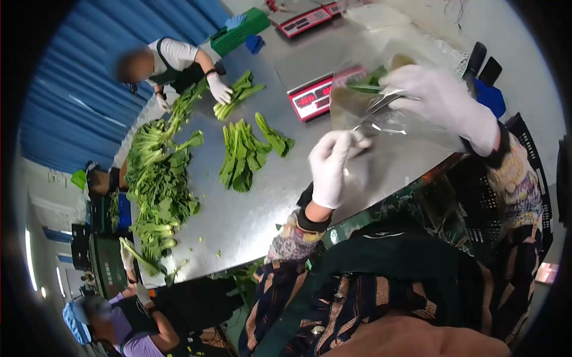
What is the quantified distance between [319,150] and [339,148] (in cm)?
3.6

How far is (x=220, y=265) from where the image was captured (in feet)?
2.135

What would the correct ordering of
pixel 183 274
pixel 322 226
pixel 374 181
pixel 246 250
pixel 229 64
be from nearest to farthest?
pixel 322 226 < pixel 374 181 < pixel 246 250 < pixel 183 274 < pixel 229 64

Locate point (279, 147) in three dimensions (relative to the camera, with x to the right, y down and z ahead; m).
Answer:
(-0.043, -0.118, 0.637)

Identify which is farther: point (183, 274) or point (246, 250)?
point (183, 274)

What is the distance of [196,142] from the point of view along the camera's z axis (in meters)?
0.864

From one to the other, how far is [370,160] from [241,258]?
0.562 meters

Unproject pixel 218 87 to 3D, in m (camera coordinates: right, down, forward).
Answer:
(-0.363, -0.461, 0.766)

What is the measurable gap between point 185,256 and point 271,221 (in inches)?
21.03

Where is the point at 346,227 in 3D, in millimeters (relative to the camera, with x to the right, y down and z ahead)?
(395, 334, 1251)

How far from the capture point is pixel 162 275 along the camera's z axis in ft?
2.578

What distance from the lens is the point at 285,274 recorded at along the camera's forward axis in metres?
0.288

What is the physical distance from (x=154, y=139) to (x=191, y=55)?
66.9cm

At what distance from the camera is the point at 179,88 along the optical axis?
100.5 cm

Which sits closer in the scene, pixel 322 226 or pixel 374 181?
pixel 322 226

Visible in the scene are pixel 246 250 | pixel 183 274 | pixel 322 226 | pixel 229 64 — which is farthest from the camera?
pixel 229 64

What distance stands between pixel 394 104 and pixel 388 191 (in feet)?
1.168

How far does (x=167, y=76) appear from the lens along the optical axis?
0.868m

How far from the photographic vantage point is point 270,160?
0.664 meters

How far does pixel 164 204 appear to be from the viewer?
790mm

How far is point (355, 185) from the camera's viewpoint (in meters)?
0.533

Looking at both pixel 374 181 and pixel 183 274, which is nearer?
pixel 374 181

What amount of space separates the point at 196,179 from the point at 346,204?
0.689 m
